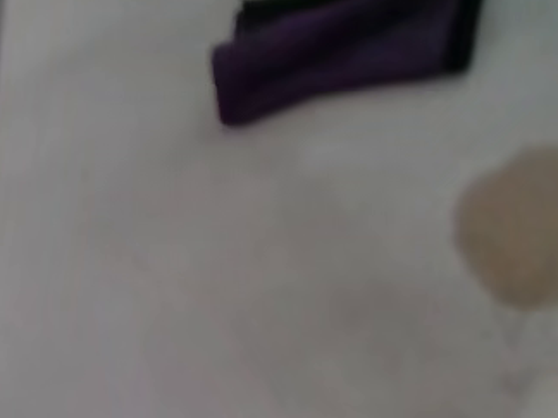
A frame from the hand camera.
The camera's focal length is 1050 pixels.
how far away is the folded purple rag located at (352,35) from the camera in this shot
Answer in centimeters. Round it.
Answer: 46 centimeters
